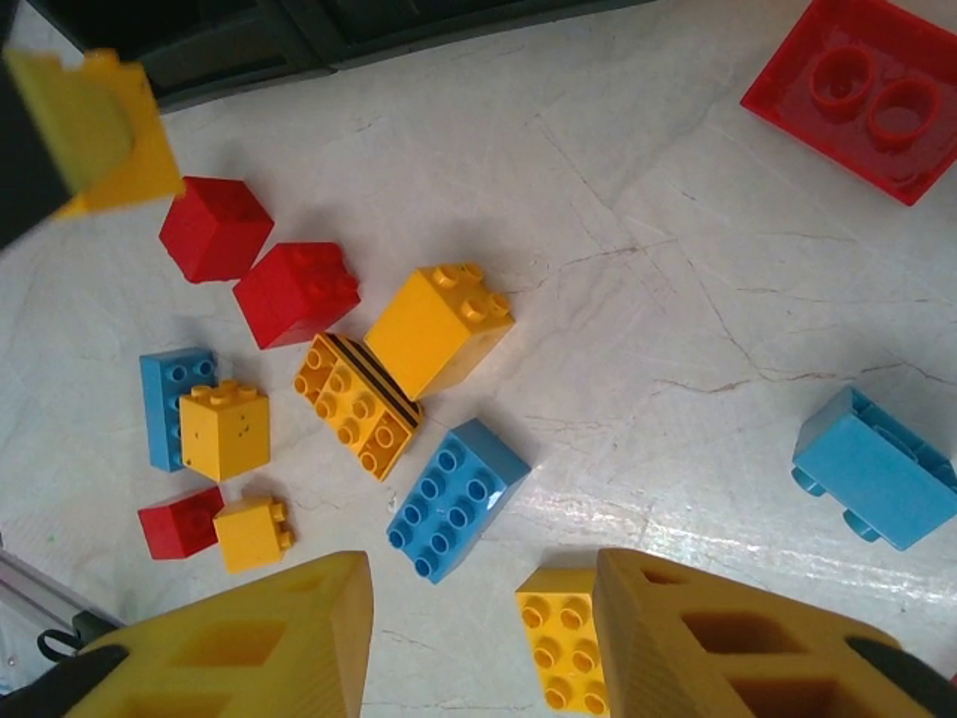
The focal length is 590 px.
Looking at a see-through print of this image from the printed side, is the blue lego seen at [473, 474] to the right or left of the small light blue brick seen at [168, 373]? right
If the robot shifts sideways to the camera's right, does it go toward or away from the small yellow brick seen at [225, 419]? away from
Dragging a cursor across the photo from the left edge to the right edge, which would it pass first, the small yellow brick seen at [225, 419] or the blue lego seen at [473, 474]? the small yellow brick
